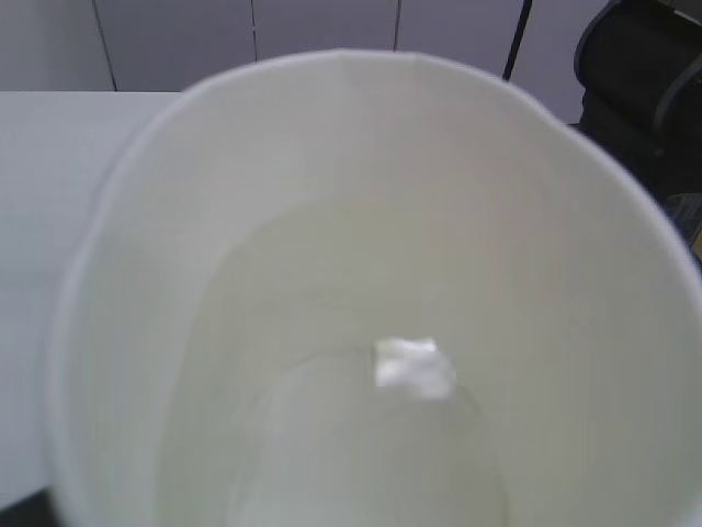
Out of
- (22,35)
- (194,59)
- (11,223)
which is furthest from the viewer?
(194,59)

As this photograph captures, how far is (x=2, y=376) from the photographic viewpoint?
0.27 metres

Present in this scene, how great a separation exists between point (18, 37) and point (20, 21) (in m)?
0.03

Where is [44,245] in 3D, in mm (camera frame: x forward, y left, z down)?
(349, 197, 0)

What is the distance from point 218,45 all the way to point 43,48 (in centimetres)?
47.0

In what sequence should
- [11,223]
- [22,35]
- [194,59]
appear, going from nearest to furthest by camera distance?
[11,223] < [22,35] < [194,59]

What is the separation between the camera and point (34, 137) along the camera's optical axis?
0.45 m

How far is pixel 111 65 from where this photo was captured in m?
1.40

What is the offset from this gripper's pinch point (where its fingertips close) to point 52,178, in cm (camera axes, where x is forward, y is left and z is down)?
(28.3, 22.4, -8.1)

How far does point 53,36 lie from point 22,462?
1.11m

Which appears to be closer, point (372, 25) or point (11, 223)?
point (11, 223)

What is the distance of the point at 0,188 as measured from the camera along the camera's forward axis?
0.40 metres

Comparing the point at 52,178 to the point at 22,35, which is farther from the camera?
the point at 22,35

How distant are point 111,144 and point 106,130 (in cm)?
2.5

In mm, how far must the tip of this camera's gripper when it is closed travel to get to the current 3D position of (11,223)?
339

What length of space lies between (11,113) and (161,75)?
1.06m

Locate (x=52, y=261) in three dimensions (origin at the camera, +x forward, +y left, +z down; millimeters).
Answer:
(338, 185, 10)

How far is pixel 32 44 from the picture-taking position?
3.383ft

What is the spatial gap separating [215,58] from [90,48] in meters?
0.31

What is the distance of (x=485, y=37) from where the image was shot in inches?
64.54

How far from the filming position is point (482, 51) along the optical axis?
1.67m

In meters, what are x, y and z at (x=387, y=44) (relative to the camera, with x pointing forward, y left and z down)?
(1.572, -0.107, -0.583)

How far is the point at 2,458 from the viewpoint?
0.24 m

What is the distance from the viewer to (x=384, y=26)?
1530 millimetres

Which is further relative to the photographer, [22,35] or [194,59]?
[194,59]
